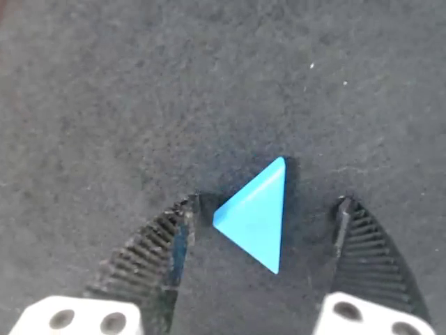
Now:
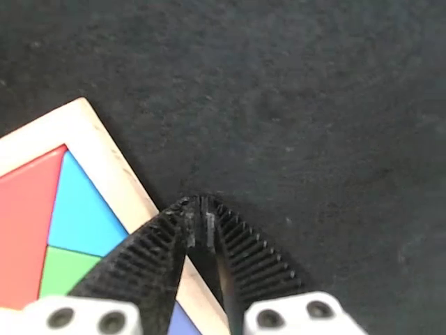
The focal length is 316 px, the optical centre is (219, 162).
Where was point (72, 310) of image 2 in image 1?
on the gripper
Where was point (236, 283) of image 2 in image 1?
on the gripper
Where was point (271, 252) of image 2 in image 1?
on the gripper
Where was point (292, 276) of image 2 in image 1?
on the gripper
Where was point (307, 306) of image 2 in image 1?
on the gripper
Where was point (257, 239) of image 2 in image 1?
on the gripper
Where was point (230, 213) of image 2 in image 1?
on the gripper
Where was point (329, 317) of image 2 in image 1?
on the gripper
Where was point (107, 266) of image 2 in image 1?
on the gripper
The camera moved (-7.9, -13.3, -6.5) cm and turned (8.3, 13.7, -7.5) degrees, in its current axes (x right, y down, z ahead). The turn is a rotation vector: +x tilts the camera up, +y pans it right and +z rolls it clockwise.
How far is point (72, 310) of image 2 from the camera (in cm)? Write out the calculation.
Same point in image 1: it moves with the camera, so can't triangulate
Depth by eye: about 7.4 cm
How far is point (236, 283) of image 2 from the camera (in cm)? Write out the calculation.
Same point in image 1: it moves with the camera, so can't triangulate
Depth by eye: about 8.8 cm
